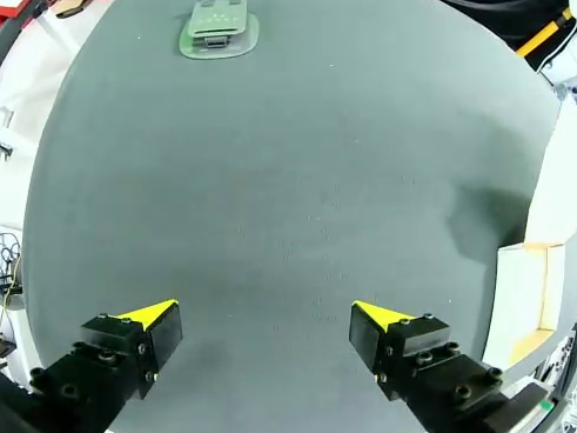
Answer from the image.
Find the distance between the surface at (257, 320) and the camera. I'd estimate 177 mm.
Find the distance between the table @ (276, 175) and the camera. I'd estimate 190 mm.
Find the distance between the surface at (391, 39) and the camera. I'd estimate 227 mm.
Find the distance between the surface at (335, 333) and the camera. I'd estimate 183 mm.
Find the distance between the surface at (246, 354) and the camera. I'd estimate 173 mm.
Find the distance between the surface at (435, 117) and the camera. I'd estimate 219 mm.
